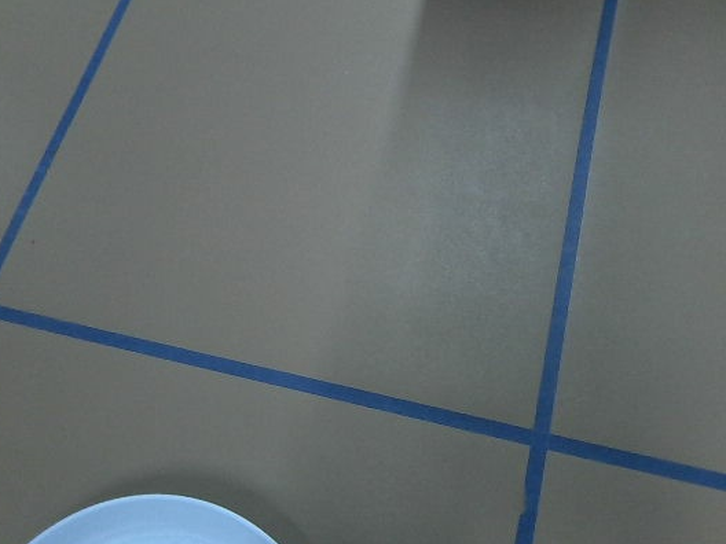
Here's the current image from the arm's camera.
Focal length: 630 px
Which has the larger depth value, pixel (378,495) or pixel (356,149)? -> pixel (356,149)
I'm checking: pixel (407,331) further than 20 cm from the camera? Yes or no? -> yes
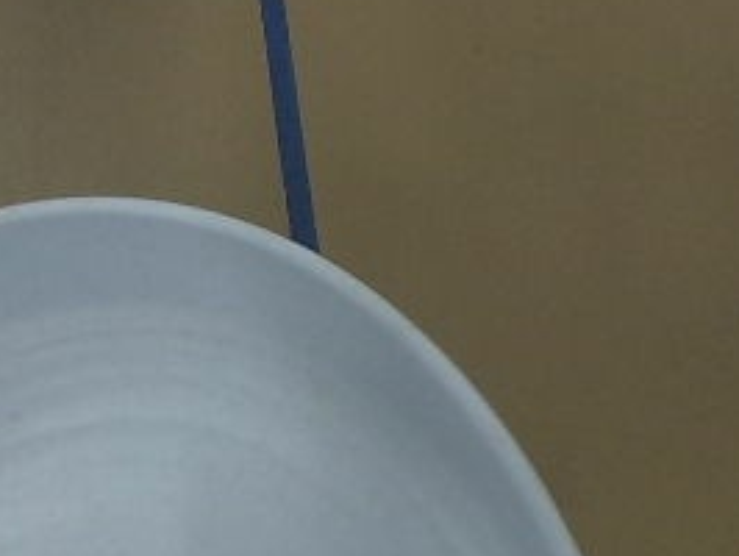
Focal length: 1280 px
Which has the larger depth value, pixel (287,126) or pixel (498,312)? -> pixel (287,126)
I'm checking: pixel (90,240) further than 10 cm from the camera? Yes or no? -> yes
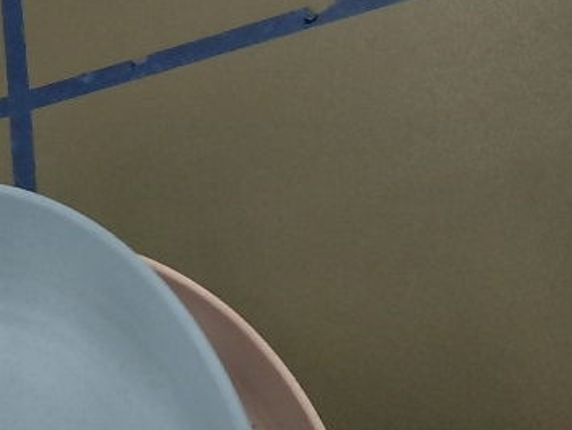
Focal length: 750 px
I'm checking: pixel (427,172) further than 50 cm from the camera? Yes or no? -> no
